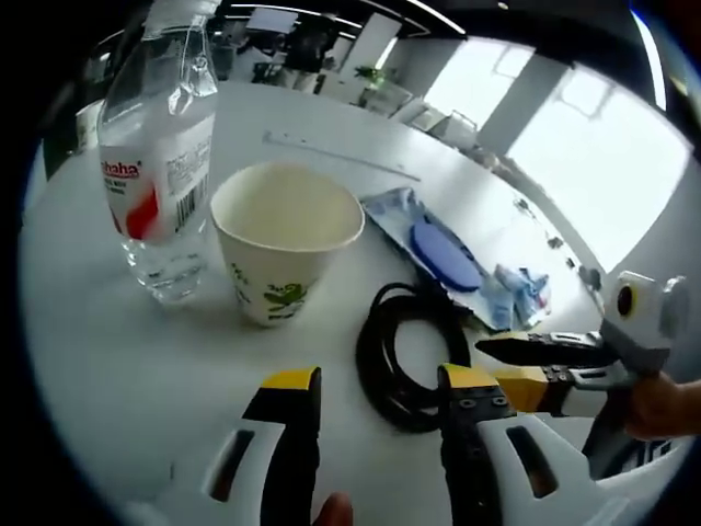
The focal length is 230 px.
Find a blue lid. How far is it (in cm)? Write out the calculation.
Pixel: (438, 247)
Edges: (410, 225), (475, 290)
Size in pixels = √((475 - 410)² + (290 - 225)²) = 92 px
Actual size ≈ 10.7 cm
Depth = focal length × actual size / size in pixels = 230 × 10.7 / 92 = 26.8 cm
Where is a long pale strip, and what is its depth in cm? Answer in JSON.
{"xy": [340, 153], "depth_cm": 35.4}
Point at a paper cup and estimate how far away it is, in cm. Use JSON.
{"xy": [285, 235], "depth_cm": 13.7}
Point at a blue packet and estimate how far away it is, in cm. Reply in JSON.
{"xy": [520, 289], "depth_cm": 27.4}
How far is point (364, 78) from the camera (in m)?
2.406
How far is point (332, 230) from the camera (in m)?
0.128
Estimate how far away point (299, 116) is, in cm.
42.3
